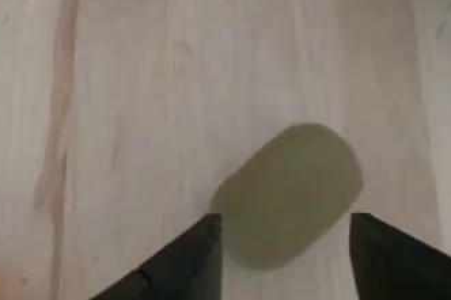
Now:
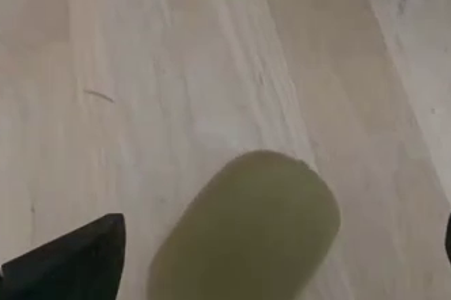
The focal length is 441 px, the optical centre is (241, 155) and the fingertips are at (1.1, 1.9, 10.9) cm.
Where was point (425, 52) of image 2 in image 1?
[448, 73]
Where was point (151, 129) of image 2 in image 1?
[221, 84]
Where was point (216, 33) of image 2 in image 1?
[288, 18]
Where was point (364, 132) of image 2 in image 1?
[387, 126]
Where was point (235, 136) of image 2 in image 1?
[286, 105]
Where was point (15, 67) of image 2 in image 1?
[118, 6]
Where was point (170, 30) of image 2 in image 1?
[250, 7]
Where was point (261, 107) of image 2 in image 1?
[311, 88]
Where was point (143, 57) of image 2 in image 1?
[225, 24]
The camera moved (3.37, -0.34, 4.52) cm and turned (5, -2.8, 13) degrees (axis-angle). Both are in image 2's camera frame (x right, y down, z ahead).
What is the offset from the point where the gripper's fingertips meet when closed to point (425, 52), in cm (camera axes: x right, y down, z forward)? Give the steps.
Same point in image 1: (448, 73)
Lens distortion: small
With the camera's turn undone = (448, 73) rotated by (-5, 2.8, -13) degrees = (451, 64)
Parallax in x = 451 − 425 = 26 px
Pixels from centre = 451 − 241 = 210 px
Depth = (focal length × move right − pixels from centre × move ahead) / parallax = (441 × 3.37 − 210 × 4.52) / 26 = (1486.17 − 949.2) / 26 = 536.97 / 26 = 20.7 cm
Right of the camera = (x − centre x) × depth / focal length = (425 − 241) × 20.7 / 441 = 8.6 cm
Down from the camera = (y − centre y) × depth / focal length = (52 − 155) × 20.7 / 441 = -4.8 cm
From the fingertips = (right, down, depth) − fingertips = (8.6, -4.8, 20.7) − (1.1, 1.9, 10.9) = (7.5, -6.7, 9.8) cm
Would closing now pinch that exact spot? no
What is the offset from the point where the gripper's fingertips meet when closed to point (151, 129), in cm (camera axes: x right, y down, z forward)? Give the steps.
Same point in image 1: (221, 84)
Lens distortion: small
With the camera's turn undone = (221, 84) rotated by (-5, 2.8, -13) degrees = (232, 127)
Parallax in x = 232 − 151 = 81 px
Pixels from centre = 232 − 241 = -9 px
Depth = (focal length × move right − pixels from centre × move ahead) / parallax = (441 × 3.37 − (-9) × 4.52) / 81 = (1486.17 − (-40.68)) / 81 = 1526.85 / 81 = 18.8 cm
Right of the camera = (x − centre x) × depth / focal length = (151 − 241) × 18.8 / 441 = -3.8 cm
Down from the camera = (y − centre y) × depth / focal length = (129 − 155) × 18.8 / 441 = -1.1 cm
From the fingertips = (right, down, depth) − fingertips = (-3.8, -1.1, 18.8) − (1.1, 1.9, 10.9) = (-4.9, -3.0, 7.9) cm
Would closing now pinch that exact spot? no
